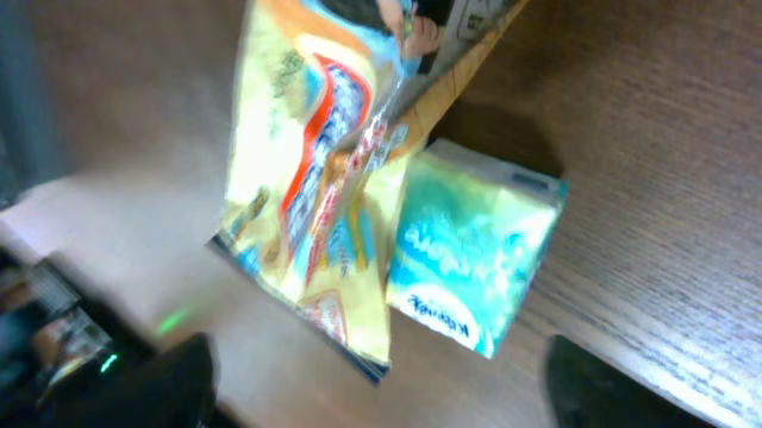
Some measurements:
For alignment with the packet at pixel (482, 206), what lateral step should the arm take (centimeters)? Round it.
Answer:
4 centimeters right
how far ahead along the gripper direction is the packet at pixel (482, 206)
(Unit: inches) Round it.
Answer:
2 inches
